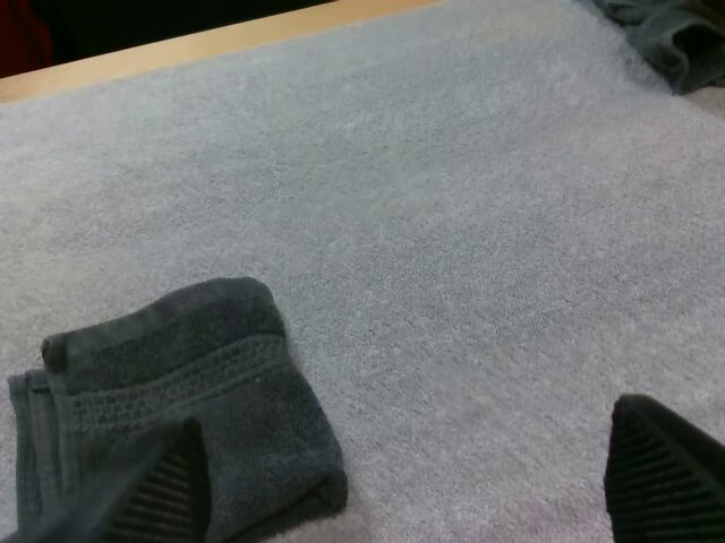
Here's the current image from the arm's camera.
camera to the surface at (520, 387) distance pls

0.373 metres

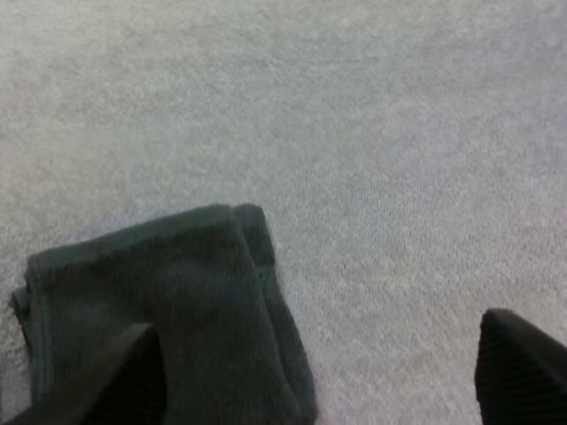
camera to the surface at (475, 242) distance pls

0.393 metres

